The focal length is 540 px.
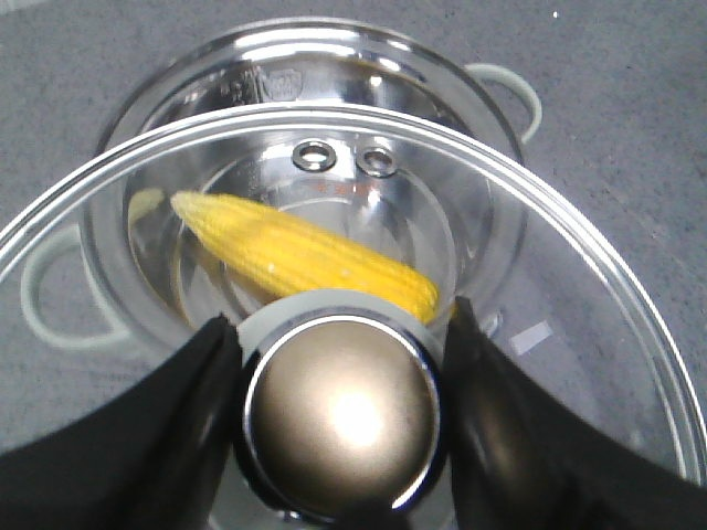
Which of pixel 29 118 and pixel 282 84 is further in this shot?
pixel 29 118

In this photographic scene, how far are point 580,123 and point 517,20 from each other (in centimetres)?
15.3

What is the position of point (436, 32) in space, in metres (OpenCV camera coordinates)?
(0.086, -0.217, 0.568)

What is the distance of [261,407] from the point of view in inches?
4.22

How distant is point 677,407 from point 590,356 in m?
0.201

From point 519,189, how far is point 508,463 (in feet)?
0.444

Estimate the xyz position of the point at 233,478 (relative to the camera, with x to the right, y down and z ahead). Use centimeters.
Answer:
(-2.4, 4.7, 10.9)

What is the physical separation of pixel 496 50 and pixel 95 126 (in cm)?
39.2

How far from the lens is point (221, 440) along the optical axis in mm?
104

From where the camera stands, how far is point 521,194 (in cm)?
20.1

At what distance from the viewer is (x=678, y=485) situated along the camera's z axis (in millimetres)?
69

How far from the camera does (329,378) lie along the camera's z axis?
0.365 feet

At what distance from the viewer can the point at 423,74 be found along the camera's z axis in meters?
0.345

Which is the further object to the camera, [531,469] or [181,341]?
[181,341]

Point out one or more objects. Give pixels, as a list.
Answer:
- pale grey-green steel-lined electric pot [309, 144]
- round glass lid [354, 276]

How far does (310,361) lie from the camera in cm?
11.3

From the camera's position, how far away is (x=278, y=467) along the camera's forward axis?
102 millimetres

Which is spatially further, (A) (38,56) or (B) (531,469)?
(A) (38,56)
